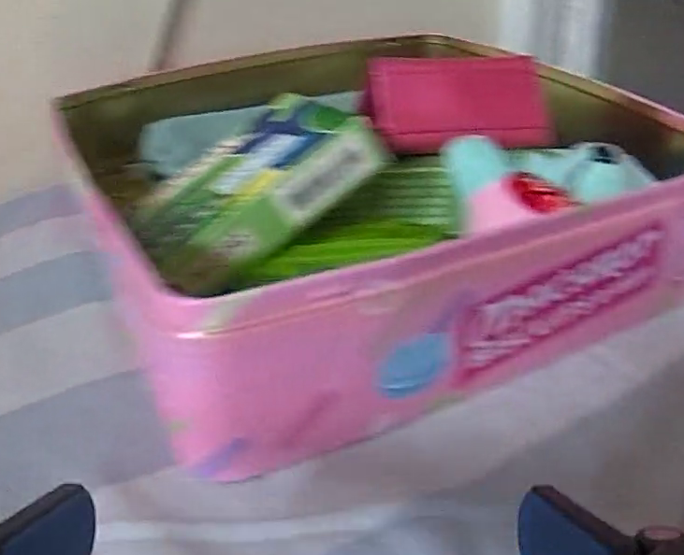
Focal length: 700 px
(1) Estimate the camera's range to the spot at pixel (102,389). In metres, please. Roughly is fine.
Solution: around 0.27 metres
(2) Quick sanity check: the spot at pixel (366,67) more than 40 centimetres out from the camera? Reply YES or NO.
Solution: YES
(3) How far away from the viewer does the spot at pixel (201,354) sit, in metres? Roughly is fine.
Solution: around 0.20 metres
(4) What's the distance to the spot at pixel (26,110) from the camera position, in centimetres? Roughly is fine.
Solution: around 44 centimetres
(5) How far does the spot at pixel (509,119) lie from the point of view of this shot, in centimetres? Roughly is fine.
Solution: around 37 centimetres
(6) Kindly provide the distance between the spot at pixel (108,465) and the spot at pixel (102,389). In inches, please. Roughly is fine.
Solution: around 2 inches
